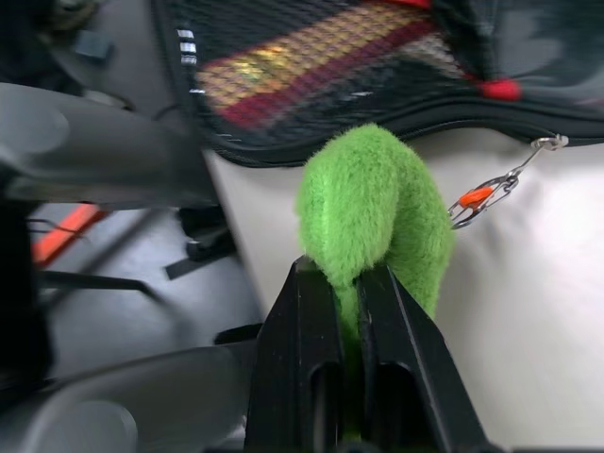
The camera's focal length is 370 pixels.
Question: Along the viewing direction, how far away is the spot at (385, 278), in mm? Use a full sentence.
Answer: The camera's distance to the spot at (385, 278) comes out to 76 mm.

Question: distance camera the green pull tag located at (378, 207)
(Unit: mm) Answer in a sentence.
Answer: From where the picture was taken, the green pull tag located at (378, 207) is about 80 mm away.

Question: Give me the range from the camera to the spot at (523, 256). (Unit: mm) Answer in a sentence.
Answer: The distance between the lens and the spot at (523, 256) is 145 mm.

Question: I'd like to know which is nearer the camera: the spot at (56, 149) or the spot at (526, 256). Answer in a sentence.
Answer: In this photo, of the spot at (56, 149) and the spot at (526, 256), the one closer to the camera is the spot at (526, 256).

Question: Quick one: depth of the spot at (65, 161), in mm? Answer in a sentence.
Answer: Judging by eye, the spot at (65, 161) is 294 mm from the camera.

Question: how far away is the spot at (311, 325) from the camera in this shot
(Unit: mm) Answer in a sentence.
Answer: The range from the camera to the spot at (311, 325) is 66 mm.

